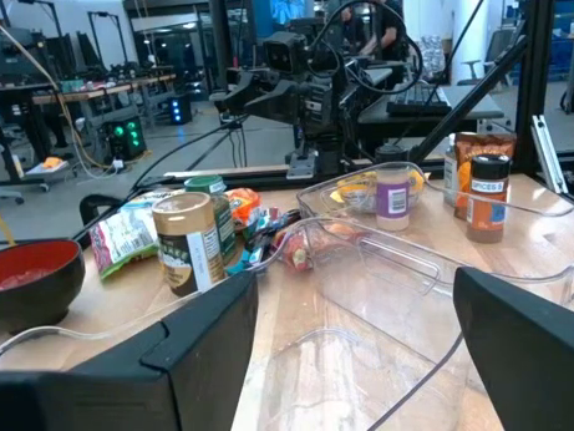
Does the red bowl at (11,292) appear on the left or right relative to the tool tip?
Answer: Left.
What's the depth to the red bowl in mm? Roughly is fine.
Answer: 351 millimetres.
